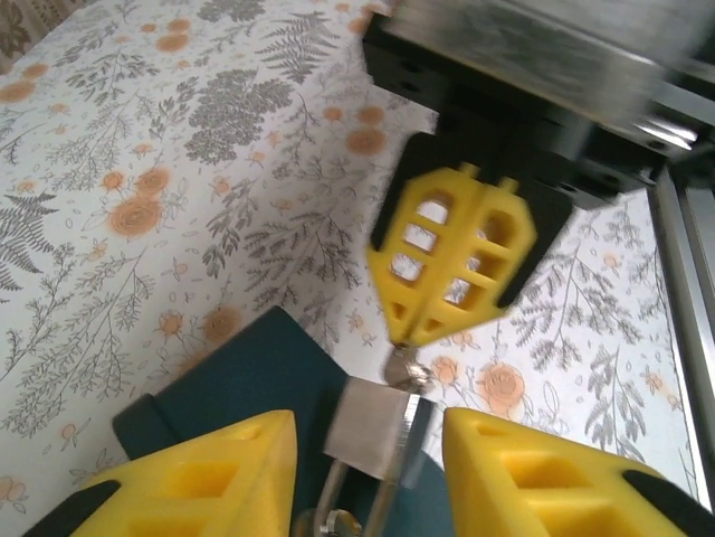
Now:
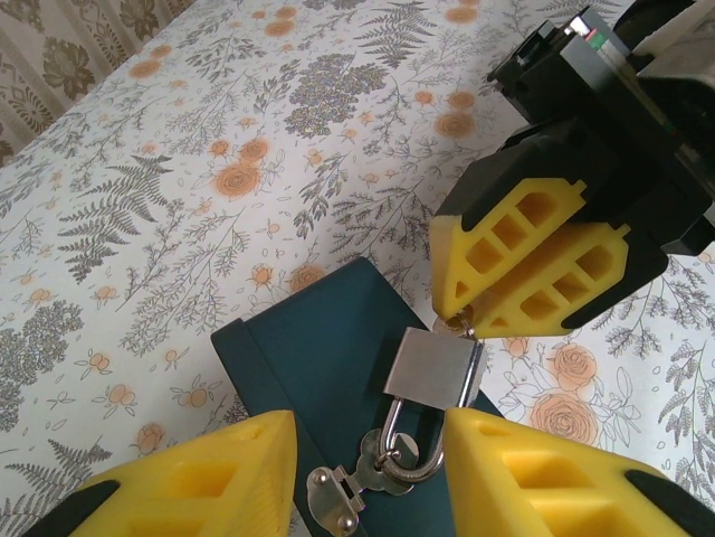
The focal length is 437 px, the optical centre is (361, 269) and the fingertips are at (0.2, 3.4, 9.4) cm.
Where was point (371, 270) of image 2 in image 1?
[289, 321]
